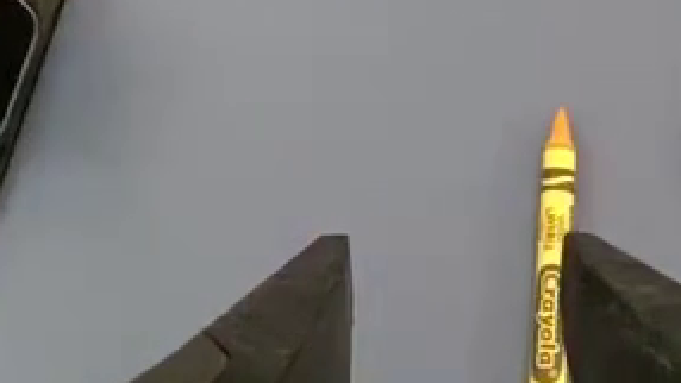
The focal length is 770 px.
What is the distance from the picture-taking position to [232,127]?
0.228 metres

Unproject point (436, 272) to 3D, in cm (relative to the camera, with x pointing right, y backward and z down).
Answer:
(2.6, -20.6, 2.1)

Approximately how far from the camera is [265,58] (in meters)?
0.234

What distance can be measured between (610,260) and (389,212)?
0.398ft

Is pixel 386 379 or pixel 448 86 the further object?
pixel 448 86

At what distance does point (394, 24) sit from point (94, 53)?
0.307ft

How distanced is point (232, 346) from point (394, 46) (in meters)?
0.169

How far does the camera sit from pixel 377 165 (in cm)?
21.8

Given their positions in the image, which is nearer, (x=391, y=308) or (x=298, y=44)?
(x=391, y=308)

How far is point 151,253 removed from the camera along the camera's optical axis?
0.220 meters

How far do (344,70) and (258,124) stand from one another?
30 millimetres

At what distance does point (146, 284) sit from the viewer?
0.217 meters

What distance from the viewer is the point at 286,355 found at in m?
0.070

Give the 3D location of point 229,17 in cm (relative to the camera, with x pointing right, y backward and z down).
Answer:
(-3.4, -24.0, -5.4)

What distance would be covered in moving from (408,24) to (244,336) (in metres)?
0.171

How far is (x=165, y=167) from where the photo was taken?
22.7 cm

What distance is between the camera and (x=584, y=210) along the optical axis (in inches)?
8.09

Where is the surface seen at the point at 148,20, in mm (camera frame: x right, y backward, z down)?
(-60, -244, -54)

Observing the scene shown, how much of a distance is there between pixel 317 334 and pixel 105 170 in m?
0.169

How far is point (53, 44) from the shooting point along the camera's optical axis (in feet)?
0.809
